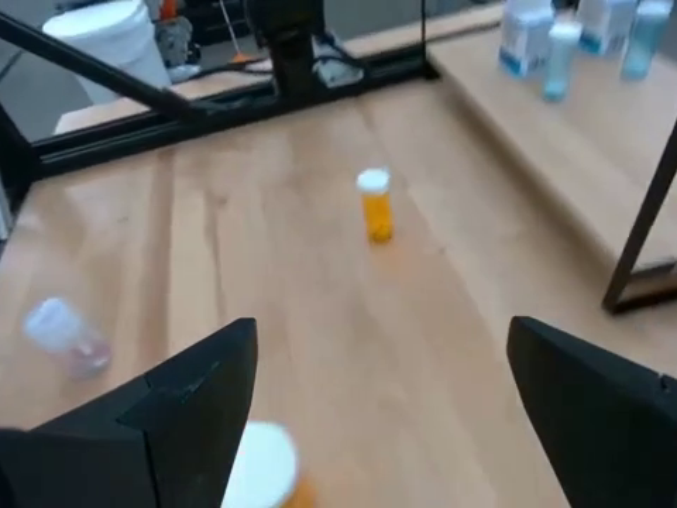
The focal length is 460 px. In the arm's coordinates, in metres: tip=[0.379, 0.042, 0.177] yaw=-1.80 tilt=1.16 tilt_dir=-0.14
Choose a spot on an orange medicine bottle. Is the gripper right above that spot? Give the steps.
Orange medicine bottle: at (374, 177)
Spot straight below the gripper: below the image
Error right in the image: about -0.004 m
Error up in the image: about 0.239 m
Image right, in the arm's axes = (cos(yaw), sin(yaw)) = (cos(-1.80), sin(-1.80)) = (-0.227, -0.974)
Image up, in the arm's axes = (-sin(yaw), cos(yaw)) = (0.974, -0.227)
Move = error right * image right + error up * image up = -0.004 * (-0.227, -0.974) + 0.239 * (0.974, -0.227) = (0.234, -0.050) m
Target = tip + move = (0.379, 0.042) + (0.234, -0.050) = (0.613, -0.008) m
Length of the move = sqrt(0.234^2 + (-0.050)^2) = 0.239 m
Lined up (within 0.02 m)? 0.239 >= 0.02, so no
